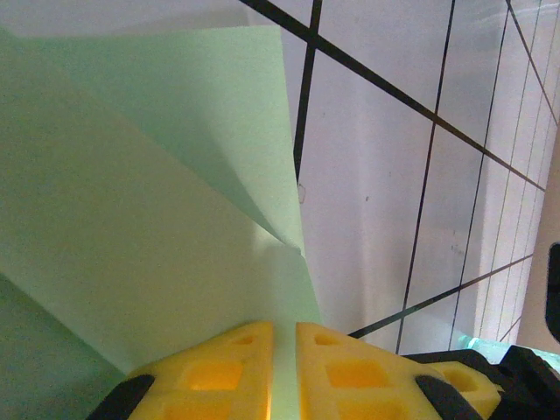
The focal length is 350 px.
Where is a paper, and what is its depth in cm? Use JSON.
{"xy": [135, 253], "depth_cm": 6.9}
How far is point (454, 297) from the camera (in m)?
0.24
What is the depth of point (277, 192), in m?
0.10
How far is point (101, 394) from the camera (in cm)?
6.8
